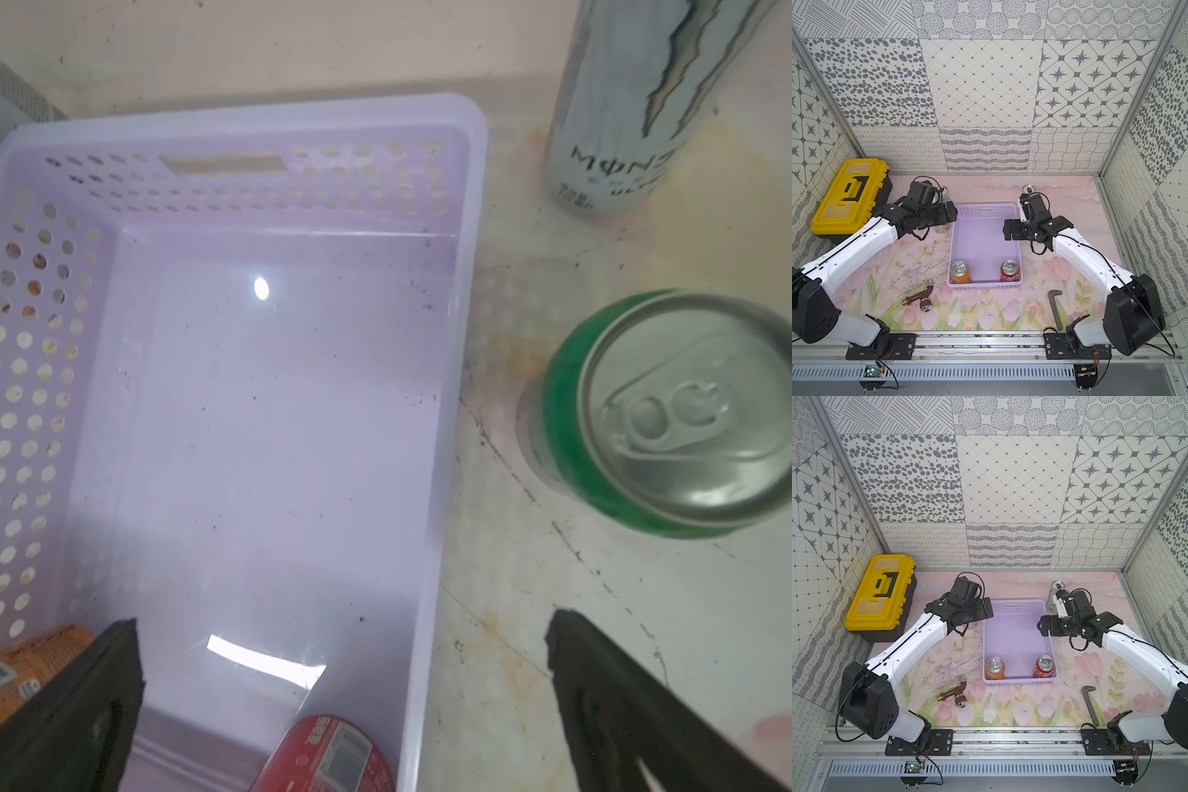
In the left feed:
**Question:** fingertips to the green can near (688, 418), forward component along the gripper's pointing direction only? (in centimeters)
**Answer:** 3.4 centimeters

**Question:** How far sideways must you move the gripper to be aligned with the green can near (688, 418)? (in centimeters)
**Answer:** 8.6 centimeters right

